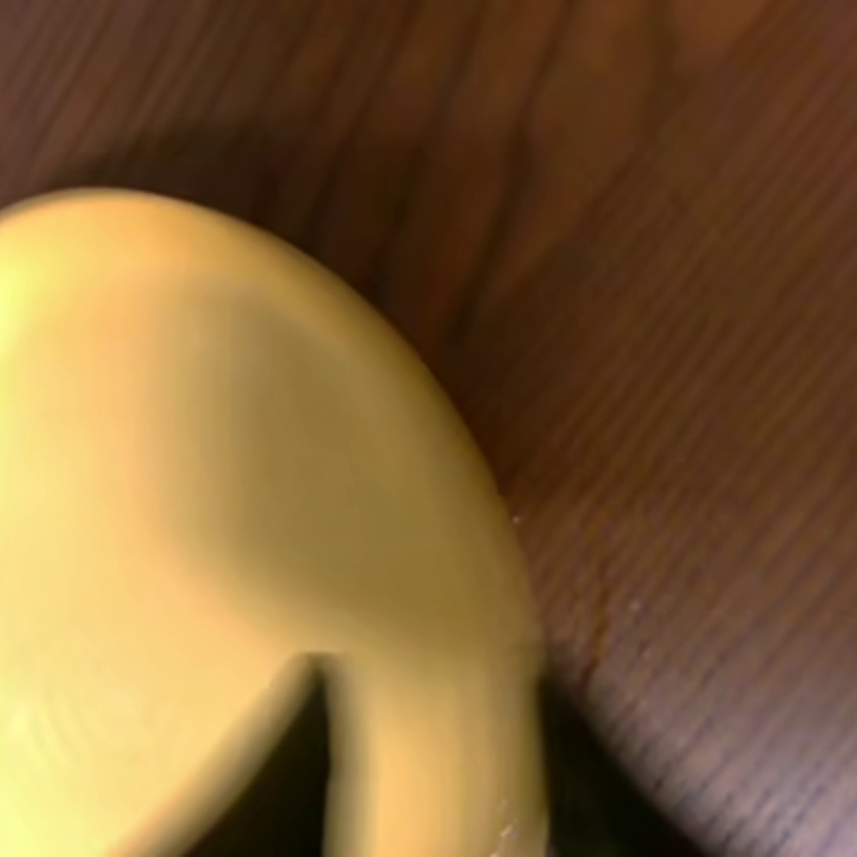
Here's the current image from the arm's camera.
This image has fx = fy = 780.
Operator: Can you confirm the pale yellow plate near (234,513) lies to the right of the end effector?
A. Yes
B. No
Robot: B.
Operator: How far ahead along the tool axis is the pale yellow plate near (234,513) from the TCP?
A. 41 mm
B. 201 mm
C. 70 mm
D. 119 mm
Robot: C.
